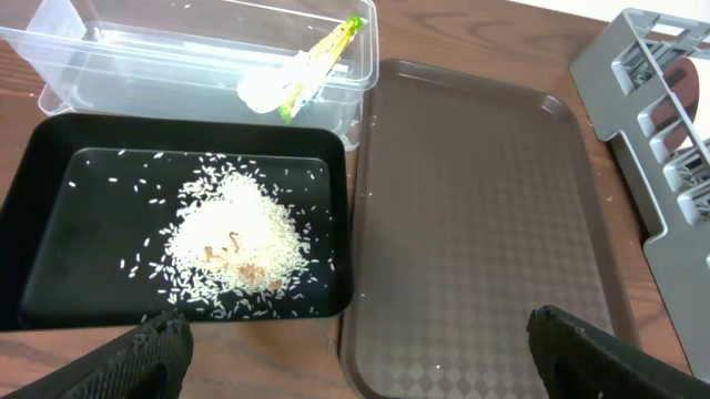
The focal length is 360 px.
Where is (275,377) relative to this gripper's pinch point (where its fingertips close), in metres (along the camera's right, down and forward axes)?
(-0.066, 0.111, 0.198)

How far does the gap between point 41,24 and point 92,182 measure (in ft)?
0.489

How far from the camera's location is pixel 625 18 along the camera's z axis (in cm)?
47.9

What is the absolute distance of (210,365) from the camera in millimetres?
287

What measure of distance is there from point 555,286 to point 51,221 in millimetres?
487

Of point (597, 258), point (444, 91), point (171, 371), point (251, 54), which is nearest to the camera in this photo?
point (171, 371)

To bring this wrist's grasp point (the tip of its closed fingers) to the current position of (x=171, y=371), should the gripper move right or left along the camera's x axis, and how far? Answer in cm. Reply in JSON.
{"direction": "left", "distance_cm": 4.6}

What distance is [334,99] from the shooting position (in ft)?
1.147

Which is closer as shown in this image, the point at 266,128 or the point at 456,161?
the point at 266,128

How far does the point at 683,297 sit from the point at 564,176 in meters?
0.177

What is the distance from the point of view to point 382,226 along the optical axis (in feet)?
1.221

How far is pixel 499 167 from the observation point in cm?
44.2

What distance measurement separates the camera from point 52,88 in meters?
0.340

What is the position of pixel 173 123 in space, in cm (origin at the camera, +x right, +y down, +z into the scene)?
(-17.5, -7.3, 34.1)

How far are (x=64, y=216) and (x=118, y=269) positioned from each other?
0.072 metres

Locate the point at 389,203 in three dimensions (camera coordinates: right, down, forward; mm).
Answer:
(34, 3, 387)

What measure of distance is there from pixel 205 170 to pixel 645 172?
0.513 metres

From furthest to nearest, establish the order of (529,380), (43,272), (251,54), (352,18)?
1. (251,54)
2. (352,18)
3. (529,380)
4. (43,272)

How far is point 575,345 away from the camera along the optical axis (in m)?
0.078

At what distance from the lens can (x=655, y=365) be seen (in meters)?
0.064

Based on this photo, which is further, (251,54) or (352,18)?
(251,54)

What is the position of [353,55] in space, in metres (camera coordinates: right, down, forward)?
(-0.005, -0.156, 0.389)

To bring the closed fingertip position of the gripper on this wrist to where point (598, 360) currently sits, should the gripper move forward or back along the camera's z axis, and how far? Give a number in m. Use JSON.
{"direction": "back", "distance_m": 0.024}

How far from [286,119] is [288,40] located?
0.123m

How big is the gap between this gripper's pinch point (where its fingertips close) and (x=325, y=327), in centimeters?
23.9

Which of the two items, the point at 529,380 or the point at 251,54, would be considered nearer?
the point at 529,380

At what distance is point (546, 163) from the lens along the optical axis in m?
0.461
